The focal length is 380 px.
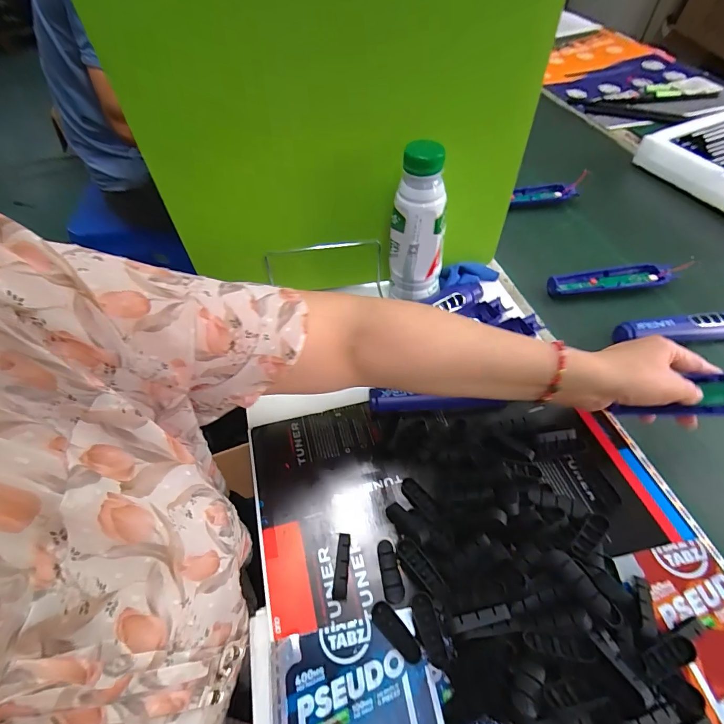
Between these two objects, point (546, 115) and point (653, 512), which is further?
point (546, 115)

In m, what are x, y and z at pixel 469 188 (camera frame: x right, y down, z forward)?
(0.129, -0.207, 0.452)

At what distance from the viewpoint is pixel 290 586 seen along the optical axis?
12.66 inches

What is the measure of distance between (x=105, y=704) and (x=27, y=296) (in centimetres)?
19.2

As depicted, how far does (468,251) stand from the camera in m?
0.543

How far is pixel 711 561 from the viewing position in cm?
31.7

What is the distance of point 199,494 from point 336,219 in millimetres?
416

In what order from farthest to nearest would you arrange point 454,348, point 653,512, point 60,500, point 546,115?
1. point 546,115
2. point 653,512
3. point 454,348
4. point 60,500

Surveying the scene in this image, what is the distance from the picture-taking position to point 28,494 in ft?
0.544

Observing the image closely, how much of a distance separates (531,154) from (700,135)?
32.3cm

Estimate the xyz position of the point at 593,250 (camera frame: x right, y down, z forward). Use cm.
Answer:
(37.3, -18.0, 61.0)

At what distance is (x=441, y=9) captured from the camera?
0.605 ft

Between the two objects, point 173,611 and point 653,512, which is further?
point 653,512

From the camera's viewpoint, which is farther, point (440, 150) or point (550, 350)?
point (440, 150)

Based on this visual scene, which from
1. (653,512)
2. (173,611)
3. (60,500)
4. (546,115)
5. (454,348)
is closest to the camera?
(60,500)

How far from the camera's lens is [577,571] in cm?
28.3

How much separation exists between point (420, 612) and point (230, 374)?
0.757 ft

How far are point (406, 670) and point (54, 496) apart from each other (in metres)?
0.271

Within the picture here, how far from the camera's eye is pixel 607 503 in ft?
1.154

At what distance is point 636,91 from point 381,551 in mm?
1206

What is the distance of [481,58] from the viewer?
257 mm

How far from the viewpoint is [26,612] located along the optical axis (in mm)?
156

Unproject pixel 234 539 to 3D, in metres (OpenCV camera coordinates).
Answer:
(-0.091, 0.127, 0.270)
